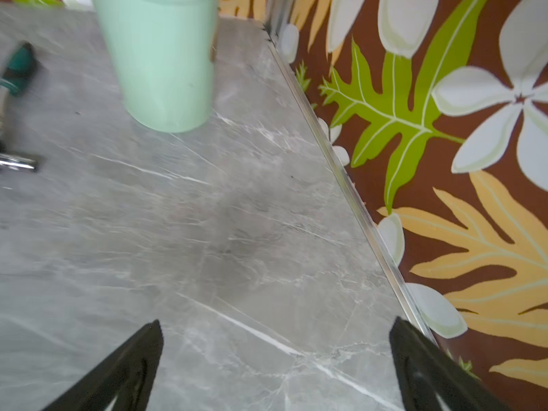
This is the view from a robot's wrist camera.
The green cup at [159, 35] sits 22 centimetres from the gripper's fingertips.
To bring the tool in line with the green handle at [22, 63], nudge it left.
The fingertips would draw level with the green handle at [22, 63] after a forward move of 21 centimetres.
